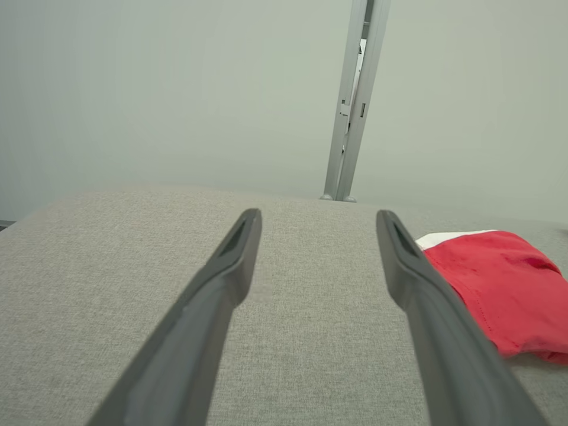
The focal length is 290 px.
Depth estimate for the point at (114, 368), please. Report lengths in mm. About 227 millimetres from the camera.
From the camera, how far is the point at (115, 260), in mm? 327 millimetres or so.
Guess how far the point at (457, 151) is from the lens. Report lengths in mm. The camera is 753 millimetres from the point at (457, 151).
Which one is more in the foreground, the point at (550, 308) or the point at (257, 30)? The point at (550, 308), by the look of it.
